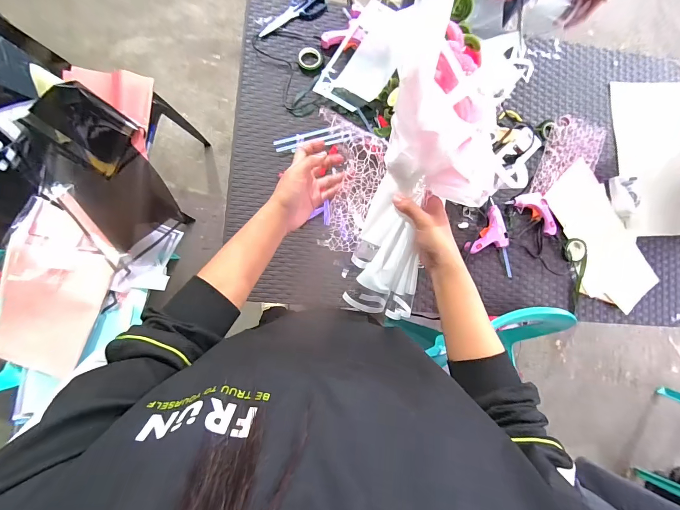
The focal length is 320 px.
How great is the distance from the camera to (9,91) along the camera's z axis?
0.922 meters

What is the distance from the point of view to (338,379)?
0.829 ft

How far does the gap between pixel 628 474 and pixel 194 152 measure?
2486mm

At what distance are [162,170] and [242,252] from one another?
118.8 cm

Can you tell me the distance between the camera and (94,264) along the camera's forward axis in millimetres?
999

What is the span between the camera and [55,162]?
0.933 meters

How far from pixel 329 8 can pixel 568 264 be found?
0.853 meters

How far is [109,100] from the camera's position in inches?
37.24

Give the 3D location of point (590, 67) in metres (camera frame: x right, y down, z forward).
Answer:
(0.678, -0.507, 0.863)

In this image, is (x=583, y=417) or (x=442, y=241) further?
(x=583, y=417)

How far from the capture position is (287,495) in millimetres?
172

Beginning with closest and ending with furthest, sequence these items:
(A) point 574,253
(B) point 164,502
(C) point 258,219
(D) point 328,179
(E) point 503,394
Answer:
(B) point 164,502 → (E) point 503,394 → (C) point 258,219 → (D) point 328,179 → (A) point 574,253

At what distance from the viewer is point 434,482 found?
0.644 feet

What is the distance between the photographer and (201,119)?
56.07 inches

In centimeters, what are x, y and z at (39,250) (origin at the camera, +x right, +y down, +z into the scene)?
(-85.5, -1.2, 90.7)

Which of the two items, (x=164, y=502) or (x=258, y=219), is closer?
(x=164, y=502)

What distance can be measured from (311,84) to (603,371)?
1862 mm

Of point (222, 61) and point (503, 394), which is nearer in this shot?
point (503, 394)

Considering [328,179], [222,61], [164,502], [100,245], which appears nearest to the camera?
[164,502]

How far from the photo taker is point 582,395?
1559 mm

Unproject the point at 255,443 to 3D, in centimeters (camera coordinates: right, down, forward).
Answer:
(-5.0, 11.1, 18.8)

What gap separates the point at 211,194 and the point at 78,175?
1.795 ft

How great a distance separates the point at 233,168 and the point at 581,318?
917 mm
